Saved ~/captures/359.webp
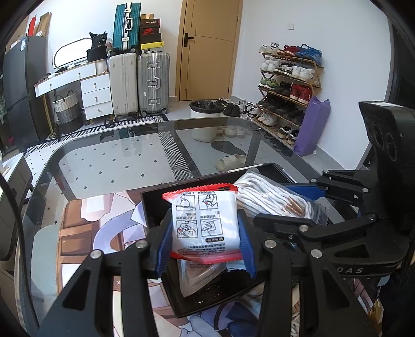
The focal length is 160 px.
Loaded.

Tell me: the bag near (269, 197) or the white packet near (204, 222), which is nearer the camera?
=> Of the bag near (269, 197) and the white packet near (204, 222), the shallower in depth is the white packet.
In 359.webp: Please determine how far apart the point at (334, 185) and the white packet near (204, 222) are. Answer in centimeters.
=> Straight-line distance, the point at (334, 185) to the white packet near (204, 222): 13.6 cm.
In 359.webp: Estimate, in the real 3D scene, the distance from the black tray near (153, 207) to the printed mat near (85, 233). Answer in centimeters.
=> As the crow flies, the black tray near (153, 207) to the printed mat near (85, 233) is 12.7 cm.
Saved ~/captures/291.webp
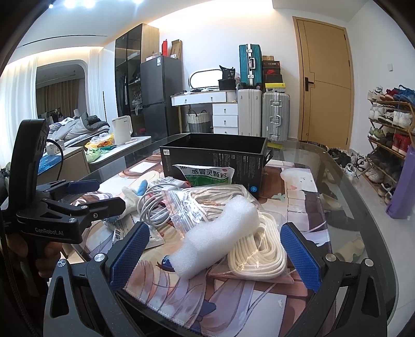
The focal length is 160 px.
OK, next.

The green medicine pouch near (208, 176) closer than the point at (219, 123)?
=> Yes
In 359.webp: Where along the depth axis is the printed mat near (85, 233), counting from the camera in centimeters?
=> The camera is separated from the printed mat near (85, 233) by 16.6 cm.
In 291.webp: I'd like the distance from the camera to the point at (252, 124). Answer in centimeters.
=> The range from the camera to the point at (252, 124) is 188.8 cm.
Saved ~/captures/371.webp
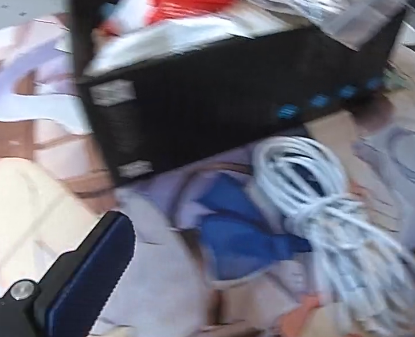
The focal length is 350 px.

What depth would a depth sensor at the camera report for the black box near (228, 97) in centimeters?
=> In this image, the depth of the black box near (228, 97) is roughly 15.7 cm.
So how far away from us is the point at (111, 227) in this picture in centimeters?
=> From the viewpoint of this photo, the point at (111, 227) is 10.4 cm away.
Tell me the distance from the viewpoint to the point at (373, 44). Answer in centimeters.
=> The distance from the camera to the point at (373, 44) is 16.5 cm.
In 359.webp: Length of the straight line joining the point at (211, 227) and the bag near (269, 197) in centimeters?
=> The actual distance between the point at (211, 227) and the bag near (269, 197) is close to 7.3 cm.
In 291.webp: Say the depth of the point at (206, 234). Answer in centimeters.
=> The range from the camera to the point at (206, 234) is 12.6 cm.
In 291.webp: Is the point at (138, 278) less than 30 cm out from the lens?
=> Yes
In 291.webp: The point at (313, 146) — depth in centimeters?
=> The point at (313, 146) sits 55.3 cm from the camera.
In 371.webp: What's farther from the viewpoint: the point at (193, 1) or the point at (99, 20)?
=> Of the point at (193, 1) and the point at (99, 20), the camera is farther from the point at (99, 20).
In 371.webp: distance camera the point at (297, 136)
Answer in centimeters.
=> The camera's distance to the point at (297, 136) comes out to 20.2 cm.
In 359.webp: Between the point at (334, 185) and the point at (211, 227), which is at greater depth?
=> Comparing the point at (334, 185) with the point at (211, 227), the object at greater depth is the point at (334, 185).
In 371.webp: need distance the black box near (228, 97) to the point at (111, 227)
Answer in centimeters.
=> Measured point to point, the black box near (228, 97) and the point at (111, 227) are 8.2 cm apart.
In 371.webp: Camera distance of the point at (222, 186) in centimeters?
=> The depth of the point at (222, 186) is 18.4 cm.
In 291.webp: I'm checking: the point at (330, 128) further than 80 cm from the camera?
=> Yes
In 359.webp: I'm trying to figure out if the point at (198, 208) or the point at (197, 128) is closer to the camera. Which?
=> Depth-wise, of the point at (198, 208) and the point at (197, 128), the nearer is the point at (198, 208).
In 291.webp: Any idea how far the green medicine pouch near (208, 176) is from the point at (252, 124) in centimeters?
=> The distance from the green medicine pouch near (208, 176) to the point at (252, 124) is 186.2 cm.
